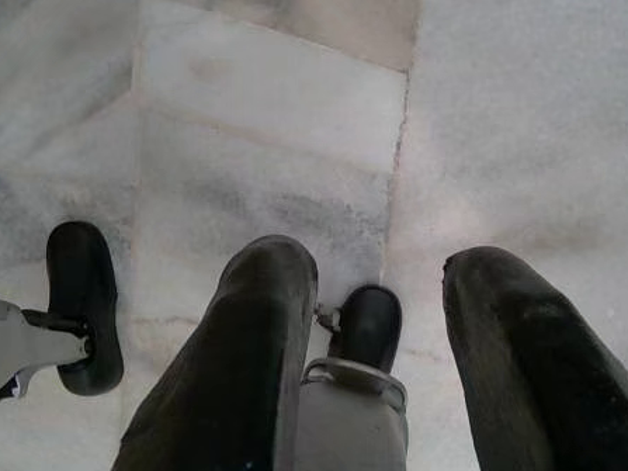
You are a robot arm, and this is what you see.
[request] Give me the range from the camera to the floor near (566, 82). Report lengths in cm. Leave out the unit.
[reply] 60.5
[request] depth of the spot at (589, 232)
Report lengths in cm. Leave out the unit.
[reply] 60.9
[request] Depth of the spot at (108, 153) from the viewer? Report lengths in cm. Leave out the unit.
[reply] 66.2
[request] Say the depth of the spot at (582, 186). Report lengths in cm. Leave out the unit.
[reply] 60.7
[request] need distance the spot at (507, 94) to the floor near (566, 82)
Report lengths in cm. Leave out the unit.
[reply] 6.6
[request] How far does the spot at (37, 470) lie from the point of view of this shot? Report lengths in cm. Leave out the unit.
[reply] 68.6
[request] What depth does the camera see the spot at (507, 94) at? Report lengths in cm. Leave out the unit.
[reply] 61.1
